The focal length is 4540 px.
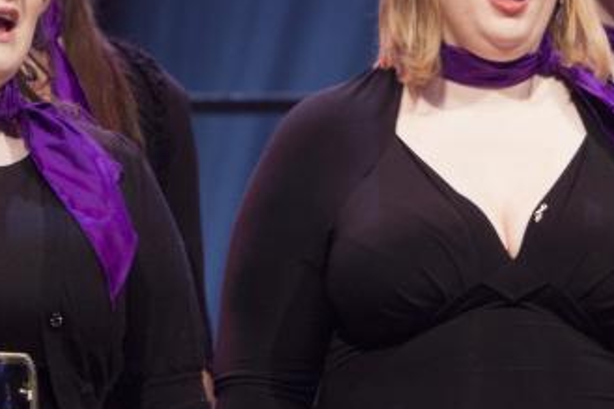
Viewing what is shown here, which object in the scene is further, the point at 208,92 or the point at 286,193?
the point at 208,92

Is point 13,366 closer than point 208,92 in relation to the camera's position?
Yes

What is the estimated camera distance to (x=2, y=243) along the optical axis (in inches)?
227

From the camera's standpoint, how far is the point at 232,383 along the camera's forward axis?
21.2 ft

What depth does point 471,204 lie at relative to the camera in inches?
249

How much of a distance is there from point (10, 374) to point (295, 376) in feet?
2.83

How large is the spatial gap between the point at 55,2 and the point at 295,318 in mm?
1229

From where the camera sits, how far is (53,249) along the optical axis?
5844 mm

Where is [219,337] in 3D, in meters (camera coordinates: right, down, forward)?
(-0.13, 0.19, 6.60)

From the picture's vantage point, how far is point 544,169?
6462 mm

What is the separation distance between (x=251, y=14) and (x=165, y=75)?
9.32 feet

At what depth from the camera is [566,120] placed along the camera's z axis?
6.62 metres

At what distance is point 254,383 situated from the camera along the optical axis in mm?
6439

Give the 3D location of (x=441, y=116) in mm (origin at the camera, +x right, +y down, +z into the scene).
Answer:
(195, -127, 6586)

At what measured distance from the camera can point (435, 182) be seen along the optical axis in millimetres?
6381

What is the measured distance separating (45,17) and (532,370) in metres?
1.50

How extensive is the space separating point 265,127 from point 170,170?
9.54ft

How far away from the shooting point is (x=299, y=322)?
21.1 ft

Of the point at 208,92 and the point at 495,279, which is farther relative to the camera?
the point at 208,92

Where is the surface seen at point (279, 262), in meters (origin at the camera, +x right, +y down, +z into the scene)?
(-0.04, 0.08, 6.43)

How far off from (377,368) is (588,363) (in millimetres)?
292
